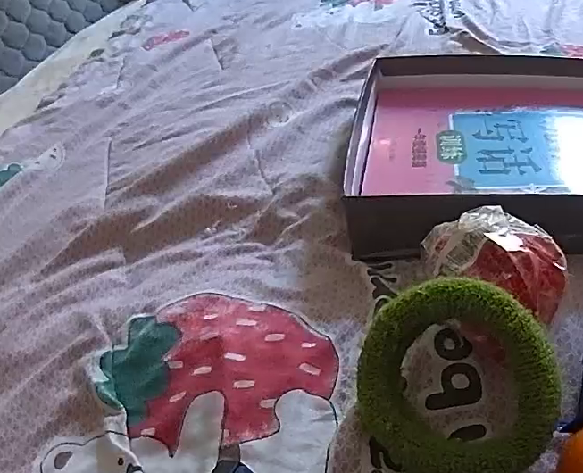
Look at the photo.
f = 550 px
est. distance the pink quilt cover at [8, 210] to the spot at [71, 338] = 7 inches
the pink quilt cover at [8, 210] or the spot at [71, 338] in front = The spot at [71, 338]
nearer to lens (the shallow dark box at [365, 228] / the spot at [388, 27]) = The shallow dark box at [365, 228]
